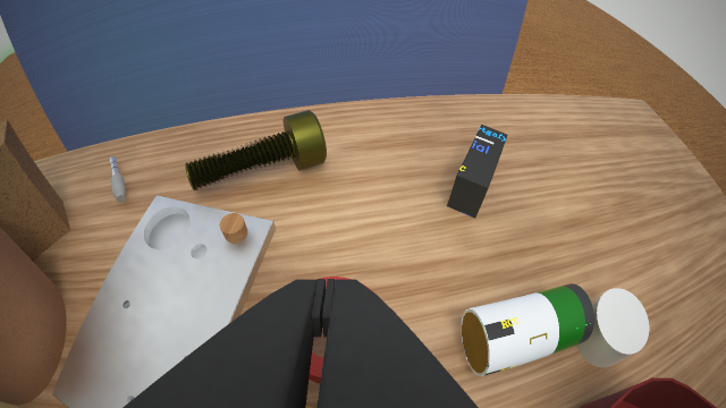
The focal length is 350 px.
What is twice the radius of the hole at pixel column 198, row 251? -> 1 cm
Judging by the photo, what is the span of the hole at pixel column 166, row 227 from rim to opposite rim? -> 3 cm
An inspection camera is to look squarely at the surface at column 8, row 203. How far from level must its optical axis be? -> 0°
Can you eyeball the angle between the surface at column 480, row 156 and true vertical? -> 90°
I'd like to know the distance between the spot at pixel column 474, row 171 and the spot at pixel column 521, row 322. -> 9 cm
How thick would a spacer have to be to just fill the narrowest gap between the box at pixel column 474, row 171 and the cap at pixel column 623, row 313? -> 9 cm
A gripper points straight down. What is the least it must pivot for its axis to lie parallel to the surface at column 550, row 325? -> 70°
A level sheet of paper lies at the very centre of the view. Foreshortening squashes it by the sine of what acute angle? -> 50°
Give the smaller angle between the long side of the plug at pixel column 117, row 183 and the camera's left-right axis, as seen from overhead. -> 52°
